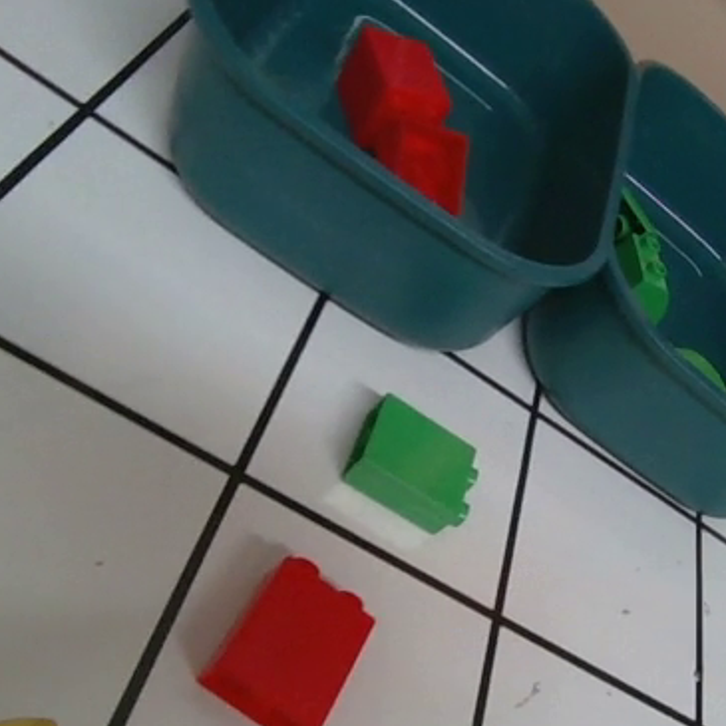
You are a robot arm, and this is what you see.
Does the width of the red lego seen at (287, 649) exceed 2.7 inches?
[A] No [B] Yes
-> A
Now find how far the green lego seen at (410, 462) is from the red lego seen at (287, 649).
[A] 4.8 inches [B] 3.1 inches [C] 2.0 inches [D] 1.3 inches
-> B
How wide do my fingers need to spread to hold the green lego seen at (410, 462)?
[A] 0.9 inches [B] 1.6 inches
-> B
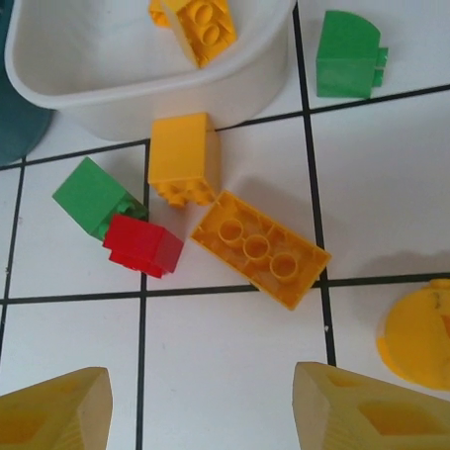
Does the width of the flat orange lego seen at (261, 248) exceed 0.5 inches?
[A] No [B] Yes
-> B
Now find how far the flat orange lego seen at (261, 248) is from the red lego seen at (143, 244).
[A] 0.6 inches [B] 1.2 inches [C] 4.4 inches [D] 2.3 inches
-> D
